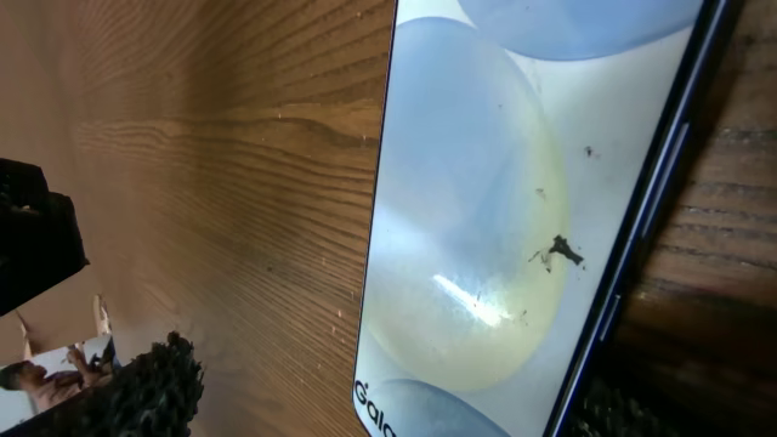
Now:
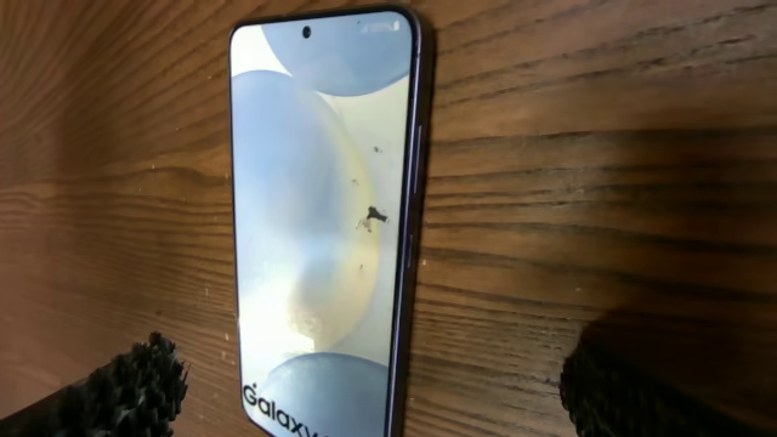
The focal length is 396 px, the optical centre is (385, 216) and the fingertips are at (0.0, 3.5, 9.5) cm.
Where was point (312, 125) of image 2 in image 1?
[494, 101]
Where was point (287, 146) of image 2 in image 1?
[454, 124]
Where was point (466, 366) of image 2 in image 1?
out of view
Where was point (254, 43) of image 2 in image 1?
out of view
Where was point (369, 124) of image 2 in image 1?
[586, 109]
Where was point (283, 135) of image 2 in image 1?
[450, 105]
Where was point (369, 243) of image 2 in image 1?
[545, 286]
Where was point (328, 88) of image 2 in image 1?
[528, 47]
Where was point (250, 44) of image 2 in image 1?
out of view
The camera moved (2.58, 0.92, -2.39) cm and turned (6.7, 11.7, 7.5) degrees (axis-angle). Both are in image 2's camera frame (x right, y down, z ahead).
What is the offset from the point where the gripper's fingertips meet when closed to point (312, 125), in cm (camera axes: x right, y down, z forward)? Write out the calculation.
Match in image 1: (494, 101)
Lens distortion: small
With the camera's turn undone = (494, 101) rotated by (-6.7, -11.7, -7.5) degrees = (397, 145)
Parallax in x = 397 − 312 = 85 px
Pixels from centre = 397 − 385 = 12 px
Depth = (focal length × move right − pixels from centre × move ahead) ÷ parallax = (396 × 2.58 − 12 × (-2.39)) ÷ 85 = (1021.68 − (-28.68)) ÷ 85 = 1050.36 ÷ 85 = 12.4 cm
Right of the camera = (x − centre x) × depth ÷ focal length = (312 − 385) × 12.4 ÷ 396 = -2.3 cm
Down from the camera = (y − centre y) × depth ÷ focal length = (125 − 216) × 12.4 ÷ 396 = -2.8 cm
From the fingertips = (right, down, depth) − fingertips = (-2.3, -2.8, 12.4) − (0.0, 3.5, 9.5) = (-2.3, -6.3, 2.9) cm
Is that point where the fingertips would close? no
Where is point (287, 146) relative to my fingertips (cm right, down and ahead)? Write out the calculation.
Match in image 1: (454, 124)
Lens distortion: small
With the camera's turn undone = (454, 124) rotated by (-6.7, -11.7, -7.5) degrees = (363, 170)
Parallax in x = 363 − 287 = 76 px
Pixels from centre = 363 − 385 = -22 px
Depth = (focal length × move right − pixels from centre × move ahead) ÷ parallax = (396 × 2.58 − (-22) × (-2.39)) ÷ 76 = (1021.68 − 52.58) ÷ 76 = 969.1 ÷ 76 = 12.8 cm
Right of the camera = (x − centre x) × depth ÷ focal length = (287 − 385) × 12.8 ÷ 396 = -3.2 cm
Down from the camera = (y − centre y) × depth ÷ focal length = (146 − 216) × 12.8 ÷ 396 = -2.3 cm
From the fingertips = (right, down, depth) − fingertips = (-3.2, -2.3, 12.8) − (0.0, 3.5, 9.5) = (-3.2, -5.8, 3.3) cm
Is that point where the fingertips would close? no
